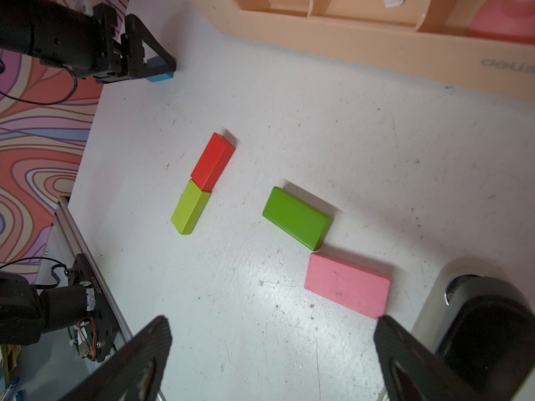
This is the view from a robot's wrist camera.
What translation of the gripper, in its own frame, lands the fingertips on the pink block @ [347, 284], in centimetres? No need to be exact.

Right by 5 cm / down by 4 cm / forward by 6 cm.

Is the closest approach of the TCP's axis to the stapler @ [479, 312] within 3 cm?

No.

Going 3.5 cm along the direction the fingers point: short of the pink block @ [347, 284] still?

Yes.

